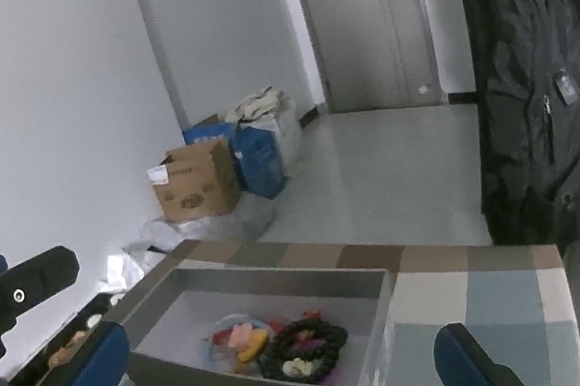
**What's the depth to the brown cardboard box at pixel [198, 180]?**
120.5 cm

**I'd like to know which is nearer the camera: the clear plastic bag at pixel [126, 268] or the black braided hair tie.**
the black braided hair tie

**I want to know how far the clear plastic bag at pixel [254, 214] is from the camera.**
128.8 cm

